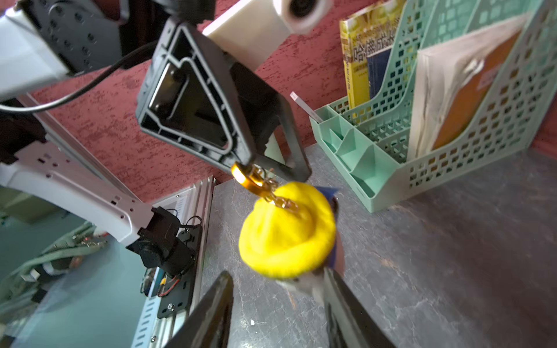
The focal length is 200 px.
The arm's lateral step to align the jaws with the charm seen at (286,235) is 5 mm right.
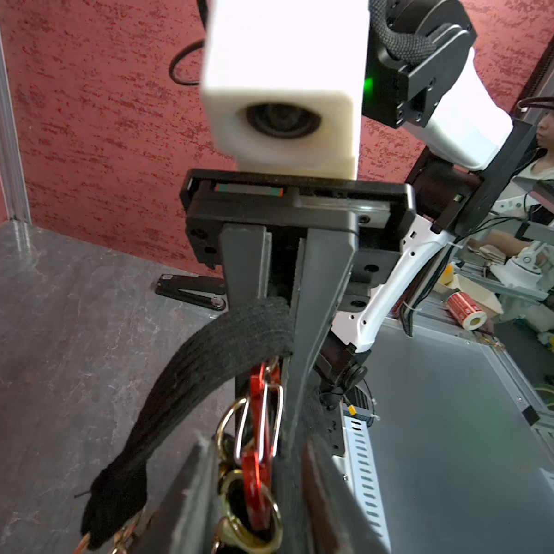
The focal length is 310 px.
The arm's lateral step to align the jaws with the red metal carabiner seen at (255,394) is 1 mm left.
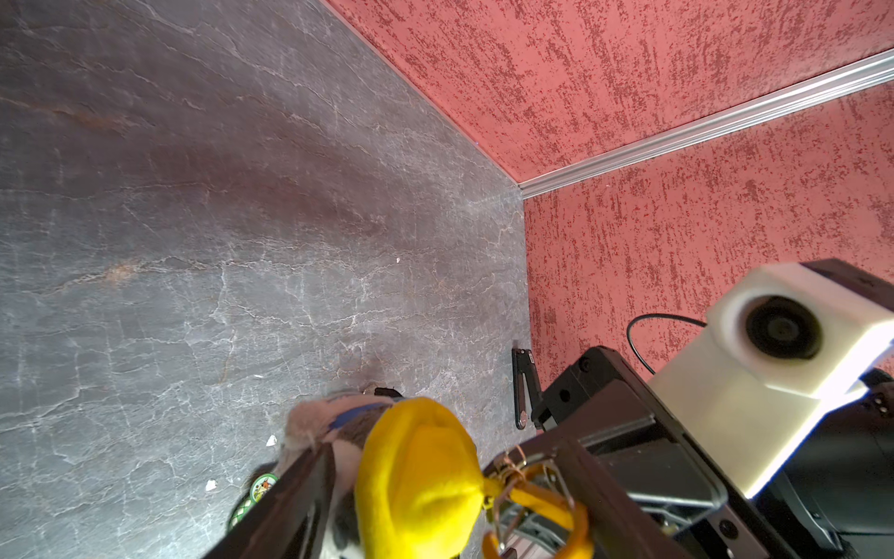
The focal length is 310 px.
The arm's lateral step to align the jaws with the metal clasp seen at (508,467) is 21 mm right.
